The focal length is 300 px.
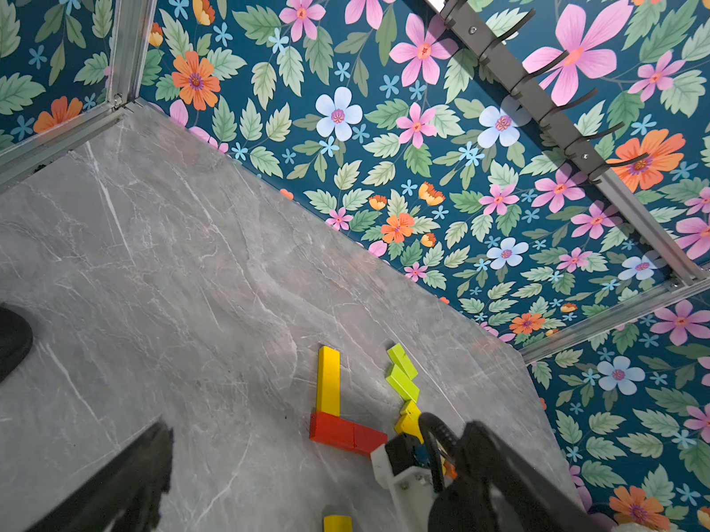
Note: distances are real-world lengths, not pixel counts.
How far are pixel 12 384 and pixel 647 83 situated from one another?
2.850 feet

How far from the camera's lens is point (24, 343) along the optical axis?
0.219 metres

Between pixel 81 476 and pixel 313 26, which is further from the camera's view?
pixel 313 26

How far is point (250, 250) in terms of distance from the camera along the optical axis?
462 millimetres

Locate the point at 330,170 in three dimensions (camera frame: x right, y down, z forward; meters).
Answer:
(-0.052, -0.178, 0.591)

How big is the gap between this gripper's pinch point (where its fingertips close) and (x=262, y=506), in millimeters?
273

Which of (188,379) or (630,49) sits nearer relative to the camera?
(188,379)

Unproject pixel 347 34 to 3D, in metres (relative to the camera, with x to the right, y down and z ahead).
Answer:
(-0.014, -0.338, 0.470)

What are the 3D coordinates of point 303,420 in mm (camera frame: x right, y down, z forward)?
(-66, 180, 366)

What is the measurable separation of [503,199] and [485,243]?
9.9cm

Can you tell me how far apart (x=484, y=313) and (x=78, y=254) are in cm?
84.2

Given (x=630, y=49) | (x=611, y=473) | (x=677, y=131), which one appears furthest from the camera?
(x=611, y=473)

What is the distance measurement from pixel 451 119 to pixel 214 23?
41.6 cm

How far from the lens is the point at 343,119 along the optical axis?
21.31 inches

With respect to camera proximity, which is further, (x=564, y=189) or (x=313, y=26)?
(x=564, y=189)

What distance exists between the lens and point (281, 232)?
0.534 meters

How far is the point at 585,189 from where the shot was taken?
638mm

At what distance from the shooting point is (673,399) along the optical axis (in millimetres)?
727

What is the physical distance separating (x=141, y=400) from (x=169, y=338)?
0.065m

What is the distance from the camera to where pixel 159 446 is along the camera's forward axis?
7.7cm

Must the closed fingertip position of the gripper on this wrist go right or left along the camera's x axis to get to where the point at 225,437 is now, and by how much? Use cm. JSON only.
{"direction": "left", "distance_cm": 12.6}

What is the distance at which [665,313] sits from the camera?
0.796m

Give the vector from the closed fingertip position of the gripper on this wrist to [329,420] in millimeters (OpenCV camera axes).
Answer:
(-24, 132, 279)

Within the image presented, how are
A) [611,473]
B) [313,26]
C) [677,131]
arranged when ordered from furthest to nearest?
[611,473], [677,131], [313,26]

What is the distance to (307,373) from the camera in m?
0.406

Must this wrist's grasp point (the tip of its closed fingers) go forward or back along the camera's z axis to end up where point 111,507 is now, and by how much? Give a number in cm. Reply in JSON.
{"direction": "back", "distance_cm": 3.6}

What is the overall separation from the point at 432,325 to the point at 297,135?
0.472 metres
